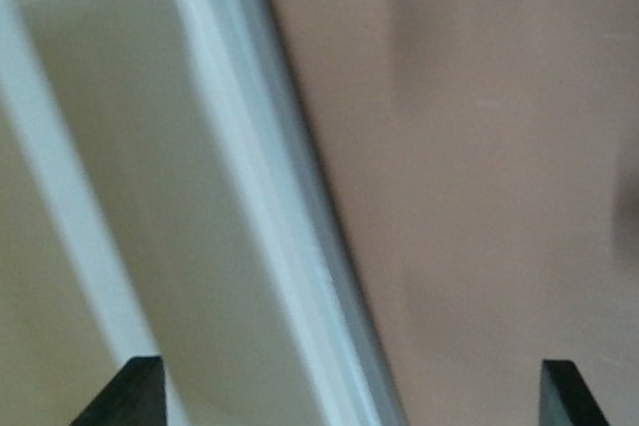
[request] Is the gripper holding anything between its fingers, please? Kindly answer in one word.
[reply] No
[request] I need to point straight at the spot @ x=105, y=246. How much left/right, how much up/down? Tell me briefly.
[reply] 8.8 centimetres left and 2.4 centimetres up, then it's aligned.
[request] Tell me how much farther the gripper must advance to line up with the spot @ x=105, y=246. Tell me briefly.
[reply] 5.9 centimetres from the fingertips.
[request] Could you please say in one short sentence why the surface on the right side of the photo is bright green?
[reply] The surface on the right is actually a brownish-pink colour, not bright green.
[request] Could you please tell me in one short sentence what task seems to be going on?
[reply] The gripper seems to be moving near some panel-like surfaces, but the blurry view doesn't make its exact task clear.
